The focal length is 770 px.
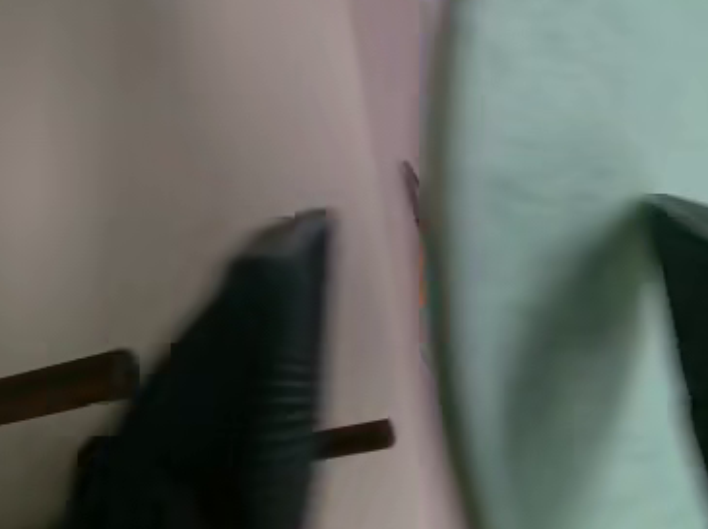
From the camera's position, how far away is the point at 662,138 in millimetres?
102

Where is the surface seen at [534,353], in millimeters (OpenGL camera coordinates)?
(21, -10, -90)

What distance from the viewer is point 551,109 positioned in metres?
0.09

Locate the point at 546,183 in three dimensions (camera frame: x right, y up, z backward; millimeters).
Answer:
(23, 10, -90)

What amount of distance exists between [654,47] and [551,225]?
32mm

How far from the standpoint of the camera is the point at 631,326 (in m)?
0.10

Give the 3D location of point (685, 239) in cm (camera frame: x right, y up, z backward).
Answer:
(3.7, 0.3, -8.3)

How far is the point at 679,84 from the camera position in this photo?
103 mm

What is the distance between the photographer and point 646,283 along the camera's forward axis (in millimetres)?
98

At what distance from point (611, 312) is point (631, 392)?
1.1cm

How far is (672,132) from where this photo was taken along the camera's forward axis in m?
0.10

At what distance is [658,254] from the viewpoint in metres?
0.09

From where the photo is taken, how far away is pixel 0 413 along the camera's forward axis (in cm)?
12.8

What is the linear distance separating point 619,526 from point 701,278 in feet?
0.12

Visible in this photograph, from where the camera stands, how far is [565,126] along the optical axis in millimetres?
91
